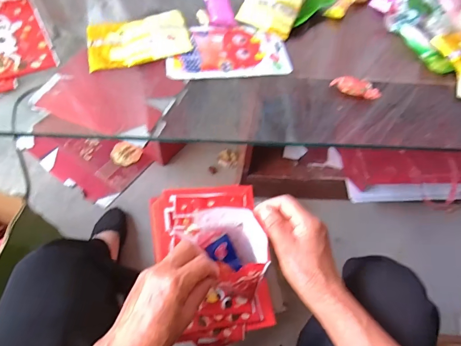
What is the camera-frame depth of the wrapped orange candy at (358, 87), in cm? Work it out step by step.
Edges: (331, 81), (381, 94)
Real size across the line of sight ≈ 7.6 cm
Size in pixels = √((381 − 331)² + (94 − 81)²) = 52 px
Focal length ≈ 320 px
Distance = focal length × real size / size in pixels = 320 × 7.6 / 52 = 46.8 cm
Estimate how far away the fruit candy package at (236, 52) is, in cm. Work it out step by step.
Edges: (165, 59), (288, 53)
Real size across the line of sight ≈ 19.3 cm
Size in pixels = √((288 − 165)² + (59 − 53)²) = 123 px
Distance = focal length × real size / size in pixels = 320 × 19.3 / 123 = 50.2 cm
